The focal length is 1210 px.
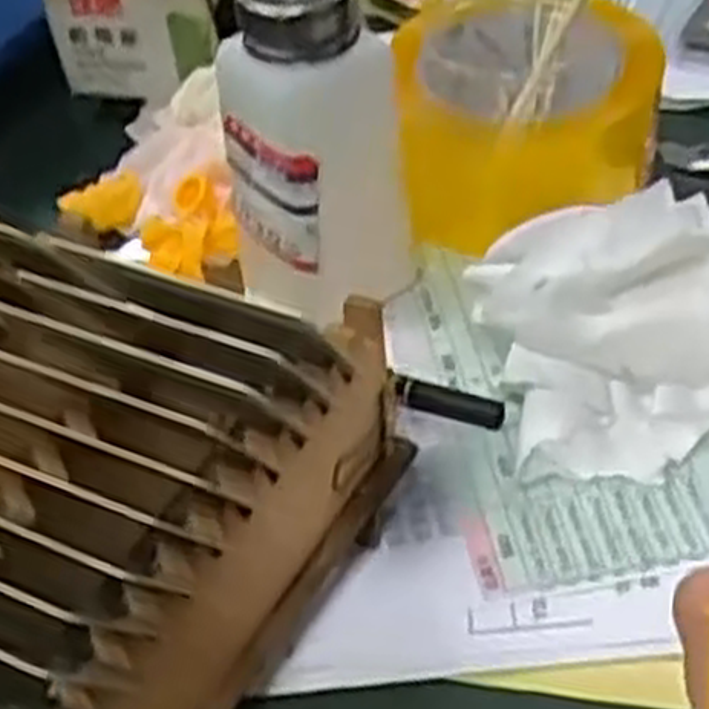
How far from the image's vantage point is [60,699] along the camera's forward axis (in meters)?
0.299

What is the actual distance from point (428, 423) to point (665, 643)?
117 mm

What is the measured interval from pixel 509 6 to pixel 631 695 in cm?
30.1

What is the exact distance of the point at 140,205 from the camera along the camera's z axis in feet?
1.686

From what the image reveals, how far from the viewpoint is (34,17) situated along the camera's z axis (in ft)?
1.764

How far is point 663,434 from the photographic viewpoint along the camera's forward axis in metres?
0.401

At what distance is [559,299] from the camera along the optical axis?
0.403 metres

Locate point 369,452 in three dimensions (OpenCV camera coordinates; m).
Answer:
(0.005, 0.030, 0.373)

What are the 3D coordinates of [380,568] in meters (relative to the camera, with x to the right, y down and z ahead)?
(0.008, 0.068, 0.380)

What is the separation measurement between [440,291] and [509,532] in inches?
4.71

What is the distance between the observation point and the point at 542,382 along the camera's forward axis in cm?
41.2

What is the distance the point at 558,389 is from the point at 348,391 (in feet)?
0.299

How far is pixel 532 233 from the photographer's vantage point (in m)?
0.422

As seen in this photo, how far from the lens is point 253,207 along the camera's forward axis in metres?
0.438

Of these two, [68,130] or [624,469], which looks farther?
[68,130]

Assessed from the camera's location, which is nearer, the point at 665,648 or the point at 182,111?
the point at 665,648

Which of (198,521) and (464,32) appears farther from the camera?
(464,32)

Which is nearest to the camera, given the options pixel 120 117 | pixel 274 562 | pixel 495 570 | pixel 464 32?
pixel 274 562

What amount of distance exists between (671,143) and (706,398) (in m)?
0.168

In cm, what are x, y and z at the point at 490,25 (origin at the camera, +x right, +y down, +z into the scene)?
(5.6, -13.4, 51.5)

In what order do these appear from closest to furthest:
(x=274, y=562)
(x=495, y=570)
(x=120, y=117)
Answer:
(x=274, y=562)
(x=495, y=570)
(x=120, y=117)

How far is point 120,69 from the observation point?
55.2cm

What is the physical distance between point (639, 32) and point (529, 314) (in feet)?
0.421
